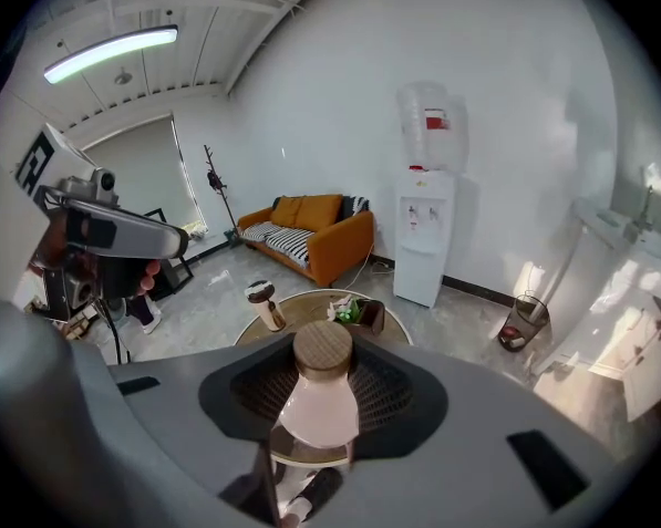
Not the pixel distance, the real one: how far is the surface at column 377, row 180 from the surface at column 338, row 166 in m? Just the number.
0.42
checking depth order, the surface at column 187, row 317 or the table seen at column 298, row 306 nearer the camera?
table seen at column 298, row 306
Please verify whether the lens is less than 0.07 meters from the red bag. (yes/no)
Not in frame
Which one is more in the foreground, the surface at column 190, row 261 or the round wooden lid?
round wooden lid
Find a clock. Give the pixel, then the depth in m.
Not in the image
